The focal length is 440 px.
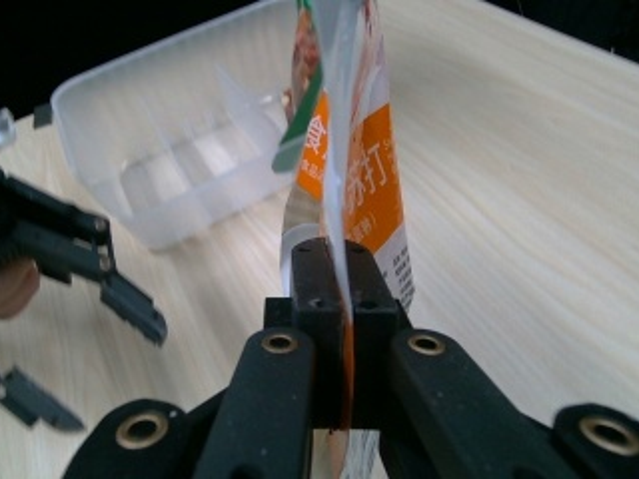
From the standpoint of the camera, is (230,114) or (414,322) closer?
(414,322)

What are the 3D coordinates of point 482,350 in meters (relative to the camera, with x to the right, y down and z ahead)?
(0.097, 0.066, 0.268)

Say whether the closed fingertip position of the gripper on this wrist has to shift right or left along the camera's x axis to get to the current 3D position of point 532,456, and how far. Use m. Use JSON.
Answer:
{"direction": "right", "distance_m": 0.024}

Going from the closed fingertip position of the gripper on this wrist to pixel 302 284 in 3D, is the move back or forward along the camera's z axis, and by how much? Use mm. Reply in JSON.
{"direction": "back", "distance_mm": 27}

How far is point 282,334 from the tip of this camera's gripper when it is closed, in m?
0.041

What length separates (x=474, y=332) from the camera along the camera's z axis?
27.6 centimetres

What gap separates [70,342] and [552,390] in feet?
1.019

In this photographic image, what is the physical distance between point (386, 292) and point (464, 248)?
0.817 feet

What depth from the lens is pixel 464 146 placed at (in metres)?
0.380

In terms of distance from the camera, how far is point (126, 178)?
0.399 m

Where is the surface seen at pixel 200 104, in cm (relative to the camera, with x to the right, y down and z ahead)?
(-11.5, -13.1, 41.2)

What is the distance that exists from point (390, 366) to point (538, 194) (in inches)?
12.24

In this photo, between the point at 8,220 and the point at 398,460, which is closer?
the point at 398,460

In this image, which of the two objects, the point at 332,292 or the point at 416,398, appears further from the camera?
the point at 332,292

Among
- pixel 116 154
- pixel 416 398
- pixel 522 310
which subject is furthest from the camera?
pixel 116 154

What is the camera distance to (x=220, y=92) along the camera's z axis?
1.364 feet

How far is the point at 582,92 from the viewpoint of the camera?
407 mm

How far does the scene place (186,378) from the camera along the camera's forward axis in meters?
0.274

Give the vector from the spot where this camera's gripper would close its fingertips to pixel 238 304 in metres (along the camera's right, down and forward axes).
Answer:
(-0.057, 0.040, 0.192)

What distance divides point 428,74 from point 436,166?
0.136 metres

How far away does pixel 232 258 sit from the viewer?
331 millimetres

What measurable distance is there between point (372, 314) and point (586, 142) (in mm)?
369

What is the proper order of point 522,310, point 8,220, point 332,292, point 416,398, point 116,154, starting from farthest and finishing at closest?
point 116,154
point 522,310
point 8,220
point 332,292
point 416,398

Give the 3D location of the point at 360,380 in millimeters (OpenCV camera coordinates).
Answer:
(7, 25, 77)

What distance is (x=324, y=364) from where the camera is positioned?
7.8 cm

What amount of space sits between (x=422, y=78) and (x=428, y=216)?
0.185m

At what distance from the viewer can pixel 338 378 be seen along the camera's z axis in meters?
0.079
